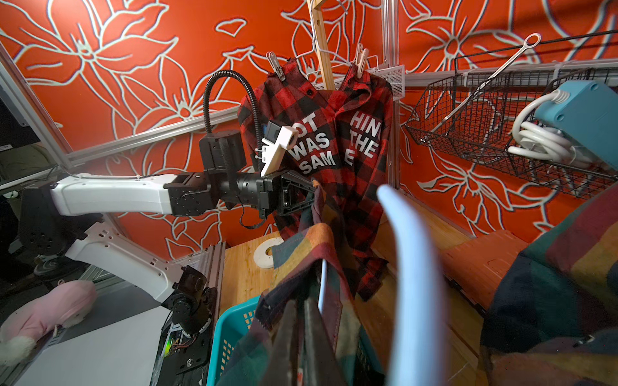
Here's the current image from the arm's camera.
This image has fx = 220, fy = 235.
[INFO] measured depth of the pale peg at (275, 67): 460 mm
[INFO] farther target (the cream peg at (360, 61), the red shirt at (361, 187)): the red shirt
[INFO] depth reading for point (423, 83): 627 mm
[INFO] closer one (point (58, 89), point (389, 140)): point (58, 89)
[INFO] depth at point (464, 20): 488 mm
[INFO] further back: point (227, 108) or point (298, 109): point (227, 108)
